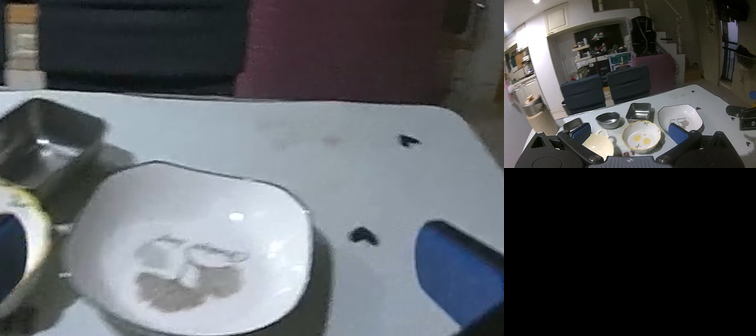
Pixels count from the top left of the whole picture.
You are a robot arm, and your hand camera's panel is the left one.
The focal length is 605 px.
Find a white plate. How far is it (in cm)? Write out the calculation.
Pixel: (195, 246)
Edge pixels: (71, 232), (309, 278)
Size in pixels = sqrt((309 - 71)**2 + (278 - 232)**2) = 242 px
Real size ~ 19.5 cm
Depth = focal length * real size / size in pixels = 605 * 19.5 / 242 = 48.8 cm
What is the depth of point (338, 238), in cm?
53.3
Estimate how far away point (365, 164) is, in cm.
64.6
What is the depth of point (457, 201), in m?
0.596
